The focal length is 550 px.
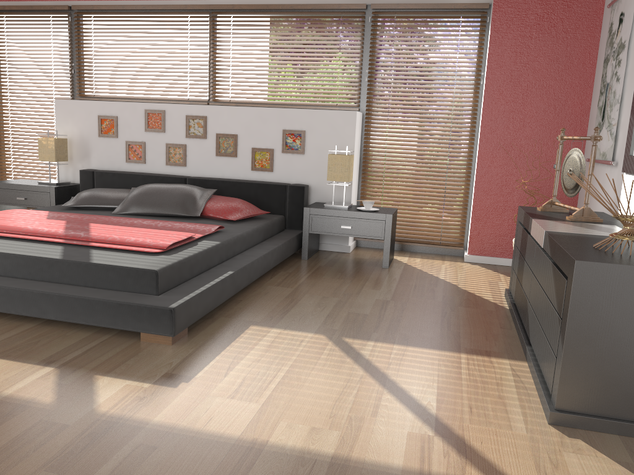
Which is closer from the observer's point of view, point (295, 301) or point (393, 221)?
point (295, 301)

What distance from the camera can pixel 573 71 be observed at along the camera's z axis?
421cm

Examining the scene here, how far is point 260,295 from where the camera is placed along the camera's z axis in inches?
133

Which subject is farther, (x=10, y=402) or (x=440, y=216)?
(x=440, y=216)

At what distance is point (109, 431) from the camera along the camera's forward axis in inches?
70.6

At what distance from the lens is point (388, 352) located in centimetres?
258

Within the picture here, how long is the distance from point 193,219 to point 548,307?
271cm

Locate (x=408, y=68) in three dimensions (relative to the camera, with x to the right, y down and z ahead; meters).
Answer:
(0.78, -1.44, 4.67)

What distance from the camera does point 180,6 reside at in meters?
5.02

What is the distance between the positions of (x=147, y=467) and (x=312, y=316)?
1.51 meters

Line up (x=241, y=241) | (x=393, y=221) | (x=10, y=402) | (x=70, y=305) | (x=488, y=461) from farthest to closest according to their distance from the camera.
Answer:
(x=393, y=221), (x=241, y=241), (x=70, y=305), (x=10, y=402), (x=488, y=461)

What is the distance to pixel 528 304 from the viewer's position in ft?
9.11

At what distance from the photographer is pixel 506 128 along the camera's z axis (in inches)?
173

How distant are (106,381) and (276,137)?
301cm

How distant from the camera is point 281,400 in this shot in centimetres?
206

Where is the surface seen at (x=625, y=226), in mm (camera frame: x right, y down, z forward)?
(1177, -41, 2098)

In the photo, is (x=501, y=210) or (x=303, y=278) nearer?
(x=303, y=278)

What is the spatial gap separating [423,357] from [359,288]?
114cm

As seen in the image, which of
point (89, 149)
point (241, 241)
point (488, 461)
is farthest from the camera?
point (89, 149)

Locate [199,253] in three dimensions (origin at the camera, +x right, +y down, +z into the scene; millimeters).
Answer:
(-659, 92, 3070)

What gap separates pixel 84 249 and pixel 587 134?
368 centimetres

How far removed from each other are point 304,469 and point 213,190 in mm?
3121

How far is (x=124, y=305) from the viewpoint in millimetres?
2526
